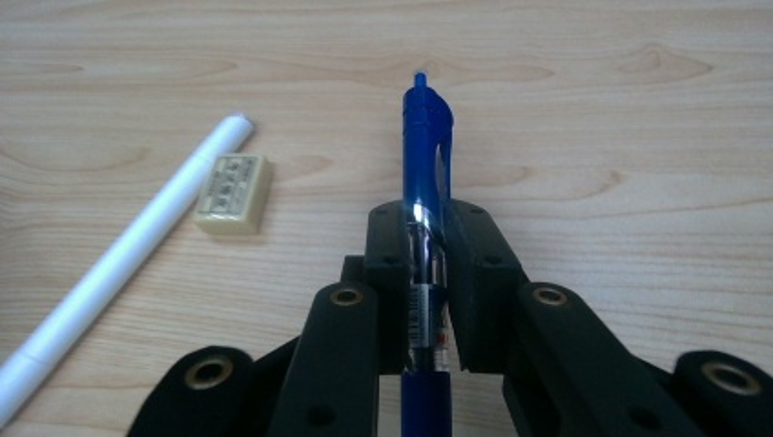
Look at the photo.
Question: Compute the real length of the small cream eraser. Roughly is fine. Say it as you would aloud.
Answer: Three centimetres.

Question: Tell which is farther away: the blue pen at pixel (427, 117) or the small cream eraser.
Answer: The small cream eraser.

Question: Measured side to side, is the small cream eraser larger than 6 centimetres?
Answer: No.

